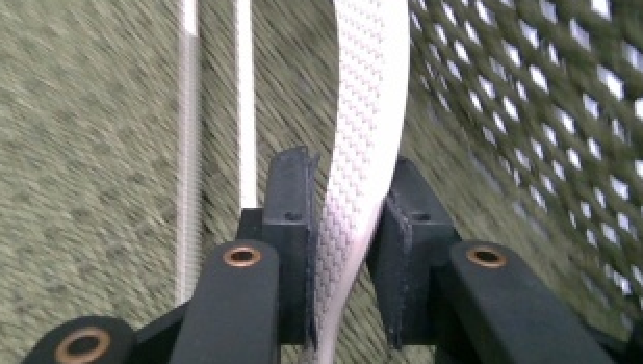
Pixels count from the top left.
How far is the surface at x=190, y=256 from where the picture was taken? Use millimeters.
181 mm
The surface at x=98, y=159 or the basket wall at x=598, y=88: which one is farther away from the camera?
the surface at x=98, y=159
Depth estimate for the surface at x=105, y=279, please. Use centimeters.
17.7 cm
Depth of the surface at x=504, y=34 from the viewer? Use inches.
5.9 in
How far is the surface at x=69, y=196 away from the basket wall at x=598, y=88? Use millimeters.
199 mm
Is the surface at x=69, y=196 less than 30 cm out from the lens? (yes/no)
yes
